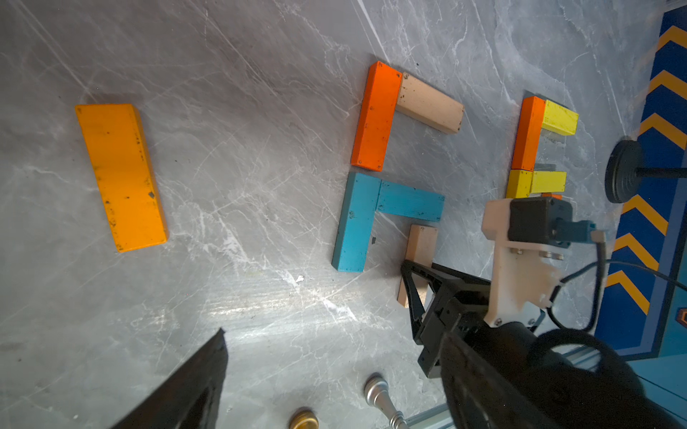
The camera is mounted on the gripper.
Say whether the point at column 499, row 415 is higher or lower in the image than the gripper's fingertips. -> lower
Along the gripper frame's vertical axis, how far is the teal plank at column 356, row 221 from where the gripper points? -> 0.9 inches down
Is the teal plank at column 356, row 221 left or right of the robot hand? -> right
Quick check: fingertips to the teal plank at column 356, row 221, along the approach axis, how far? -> 5.4 inches
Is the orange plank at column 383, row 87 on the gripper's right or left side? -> right
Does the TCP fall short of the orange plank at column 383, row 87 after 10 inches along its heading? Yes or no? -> no
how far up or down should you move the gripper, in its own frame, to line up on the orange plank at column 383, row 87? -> 3.3 inches up
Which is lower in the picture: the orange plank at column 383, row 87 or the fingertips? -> the fingertips
